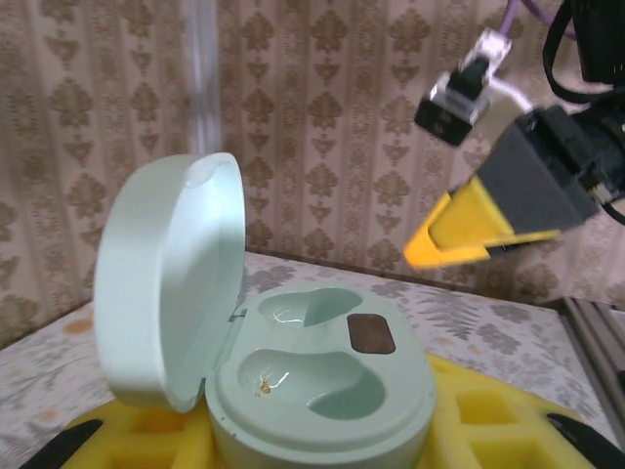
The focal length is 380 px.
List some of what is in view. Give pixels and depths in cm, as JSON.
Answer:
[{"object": "mint-green pebble-shaped plastic charging case", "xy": [322, 381], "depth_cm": 6.8}]

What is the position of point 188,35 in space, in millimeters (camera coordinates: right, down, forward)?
(-245, -386, 730)

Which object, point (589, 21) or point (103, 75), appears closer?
point (589, 21)

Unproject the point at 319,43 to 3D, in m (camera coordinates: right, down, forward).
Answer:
(0.007, -0.348, 0.687)

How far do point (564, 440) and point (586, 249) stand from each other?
0.72 metres

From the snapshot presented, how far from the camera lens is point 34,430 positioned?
369mm

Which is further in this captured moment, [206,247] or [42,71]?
[42,71]

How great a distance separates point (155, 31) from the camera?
657 mm

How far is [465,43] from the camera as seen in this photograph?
614mm

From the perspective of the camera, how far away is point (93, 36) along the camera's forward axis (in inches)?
21.62

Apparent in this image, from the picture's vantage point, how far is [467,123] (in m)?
0.25

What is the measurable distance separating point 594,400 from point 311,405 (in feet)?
1.72

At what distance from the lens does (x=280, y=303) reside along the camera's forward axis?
93 mm

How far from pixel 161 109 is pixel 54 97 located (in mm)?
206

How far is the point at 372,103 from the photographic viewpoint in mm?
689

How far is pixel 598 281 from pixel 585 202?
0.60 m

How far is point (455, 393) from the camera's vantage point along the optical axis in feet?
0.22

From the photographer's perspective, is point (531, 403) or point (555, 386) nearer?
point (531, 403)
